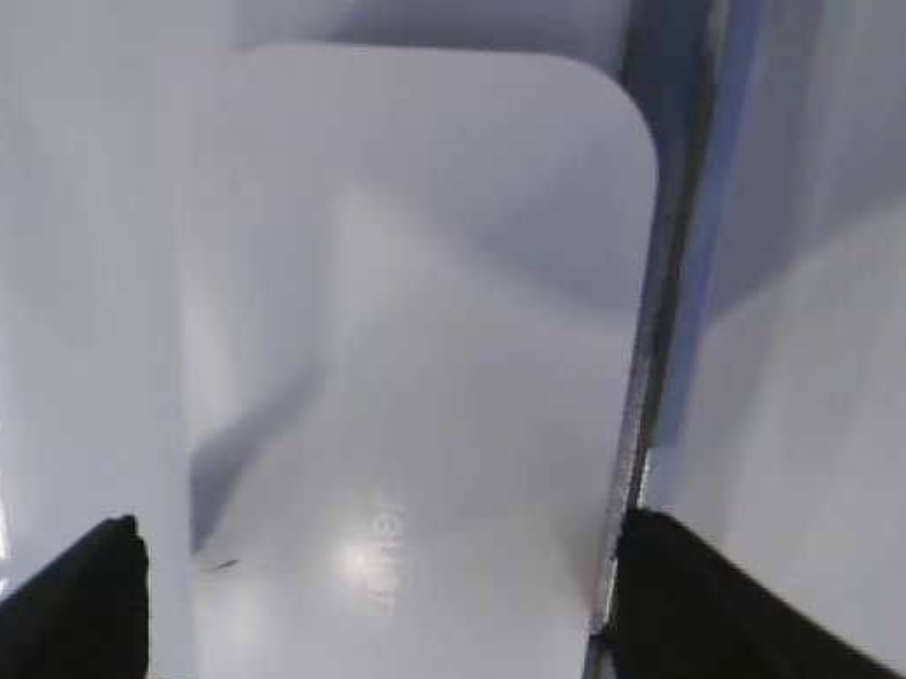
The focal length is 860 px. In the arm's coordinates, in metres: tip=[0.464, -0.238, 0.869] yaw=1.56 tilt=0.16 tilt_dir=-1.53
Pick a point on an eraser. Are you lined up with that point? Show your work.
Eraser: pixel (417, 438)
Where the gripper would land: (381, 548)
Gap right in the image ≈ 0.005 m
Gap up in the image ≈ 0.018 m
Image right, in the arm's axes = (cos(yaw), sin(yaw)) = (cos(1.56), sin(1.56)) = (0.011, 1.000)
Image up, in the arm's axes = (-sin(yaw), cos(yaw)) = (-1.000, 0.011)
Move = gap right × image right + gap up × image up = 0.005 × (0.011, 1.000) + 0.018 × (-1.000, 0.011) = (-0.018, 0.005) m
New position = tip + move = (0.464, -0.238) + (-0.018, 0.005) = (0.446, -0.233) m
Distance to move = √((-0.018)² + 0.005²) = 0.019 m
Lined up (within 0.02 m)? 0.019 < 0.02, so yes
